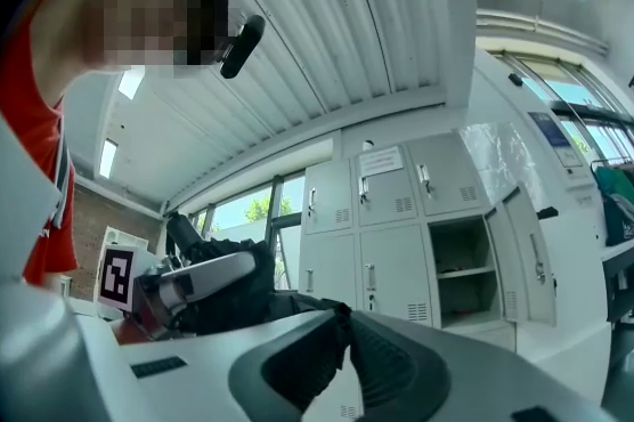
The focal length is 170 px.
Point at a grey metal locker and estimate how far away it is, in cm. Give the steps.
Position in the image: (395, 282)
Edges: (362, 280), (426, 274)
Apparent span = √((426 - 362)² + (280 - 274)²) = 64 px
Actual span ≈ 25.3 cm
Depth = focal length × actual span / apparent span = 170 × 25.3 / 64 = 67.2 cm
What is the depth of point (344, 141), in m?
1.603
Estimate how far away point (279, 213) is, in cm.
204.5
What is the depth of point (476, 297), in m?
0.812
